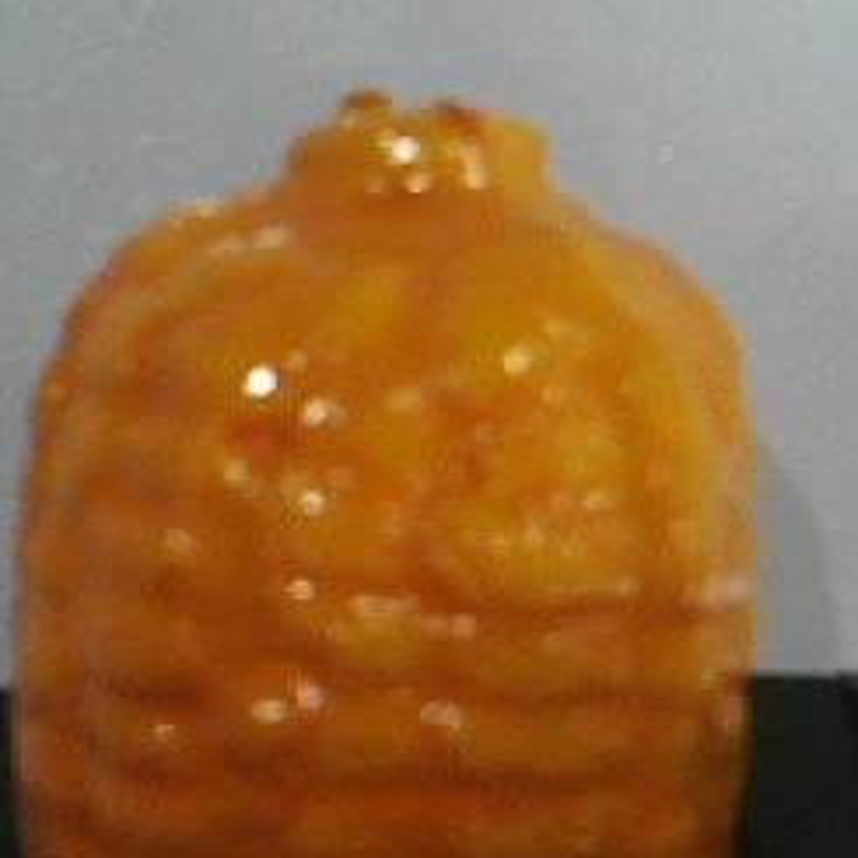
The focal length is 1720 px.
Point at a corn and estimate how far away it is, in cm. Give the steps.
Pixel: (390, 492)
Edge pixels: (22, 661), (747, 661)
Span in pixels = 747 - 22 = 725 px
Real span ~ 4.0 cm
Distance = focal length * real span / span in pixels = 1720 * 4.0 / 725 = 9.5 cm
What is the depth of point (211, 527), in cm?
8.7
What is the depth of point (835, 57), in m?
0.13
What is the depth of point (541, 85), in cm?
13.6
